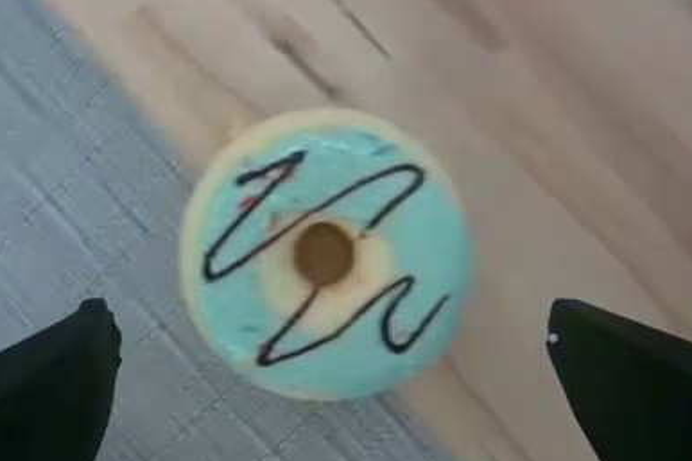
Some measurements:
- What forward advance puts the fingertips level with the mint donut seen at (325,257) (cm)? Format: JSON
- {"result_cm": 5.6}
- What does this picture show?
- A toy-like donut with mint-coloured icing and dark squiggly lines lies on a light wooden surface and a grey-blue cloth, with two dark gripper jaws at the lower edges.
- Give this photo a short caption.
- Mint-frosted donut on wood and cloth
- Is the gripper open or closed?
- The gripper is open, with its two jaws spread apart.
